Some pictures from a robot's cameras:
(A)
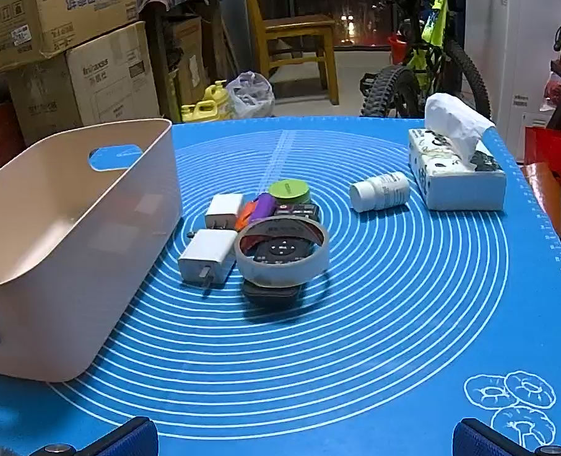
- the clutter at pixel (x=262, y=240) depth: 0.449 m.
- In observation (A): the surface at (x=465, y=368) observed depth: 0.319 m.
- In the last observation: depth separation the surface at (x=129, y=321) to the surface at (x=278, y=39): 2.084 m.
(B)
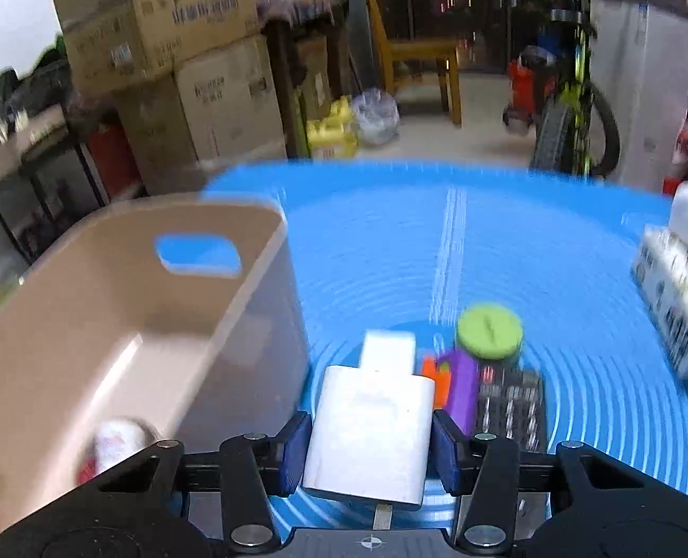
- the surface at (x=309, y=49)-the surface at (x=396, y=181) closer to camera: The surface at (x=396, y=181).
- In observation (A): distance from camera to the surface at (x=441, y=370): 0.321 m.
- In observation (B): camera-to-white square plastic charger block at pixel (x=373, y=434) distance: 0.120 m.
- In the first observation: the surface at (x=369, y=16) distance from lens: 3.157 m.
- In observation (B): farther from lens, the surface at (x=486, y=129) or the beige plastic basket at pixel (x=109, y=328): The surface at (x=486, y=129).
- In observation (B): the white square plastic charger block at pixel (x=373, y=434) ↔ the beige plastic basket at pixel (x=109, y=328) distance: 0.284 m.
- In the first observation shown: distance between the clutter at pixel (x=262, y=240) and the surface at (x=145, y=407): 0.195 m.
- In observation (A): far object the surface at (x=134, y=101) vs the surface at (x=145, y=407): The surface at (x=134, y=101).
